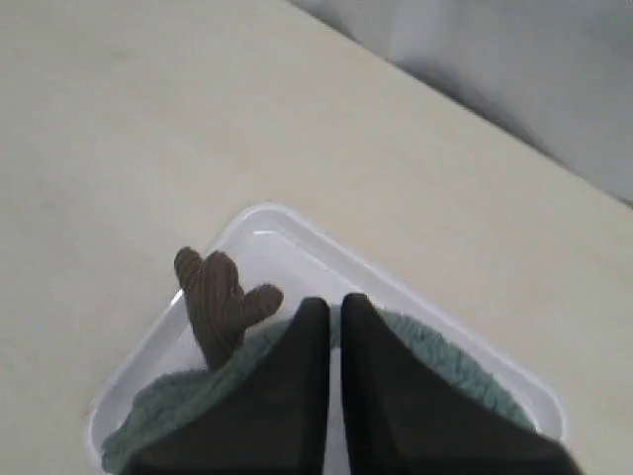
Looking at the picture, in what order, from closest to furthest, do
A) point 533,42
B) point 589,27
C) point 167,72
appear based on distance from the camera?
point 589,27
point 533,42
point 167,72

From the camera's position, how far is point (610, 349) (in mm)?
337

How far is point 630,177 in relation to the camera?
35.6cm

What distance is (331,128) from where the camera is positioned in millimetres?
383

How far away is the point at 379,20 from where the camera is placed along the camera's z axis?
377mm

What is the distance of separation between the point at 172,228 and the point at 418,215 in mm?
181

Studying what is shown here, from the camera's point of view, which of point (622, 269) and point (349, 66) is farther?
point (349, 66)

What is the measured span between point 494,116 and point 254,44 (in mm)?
203

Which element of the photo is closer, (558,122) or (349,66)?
(558,122)

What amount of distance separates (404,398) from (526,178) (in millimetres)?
343

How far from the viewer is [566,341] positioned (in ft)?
1.107

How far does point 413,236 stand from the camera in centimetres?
35.7

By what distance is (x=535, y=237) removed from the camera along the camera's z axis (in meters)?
0.360

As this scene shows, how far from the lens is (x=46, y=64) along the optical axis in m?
0.395

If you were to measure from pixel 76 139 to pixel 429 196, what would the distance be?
27.1cm

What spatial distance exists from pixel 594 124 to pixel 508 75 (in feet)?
0.218

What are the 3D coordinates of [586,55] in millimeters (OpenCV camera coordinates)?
(164, -99, 299)

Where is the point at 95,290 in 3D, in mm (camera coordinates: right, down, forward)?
(-151, 49, 337)

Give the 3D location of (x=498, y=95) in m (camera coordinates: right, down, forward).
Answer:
(0.139, -0.093, 0.372)

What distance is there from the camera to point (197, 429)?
6.2 cm

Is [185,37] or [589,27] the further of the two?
[185,37]

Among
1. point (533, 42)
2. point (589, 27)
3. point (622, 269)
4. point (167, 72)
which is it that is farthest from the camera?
point (167, 72)
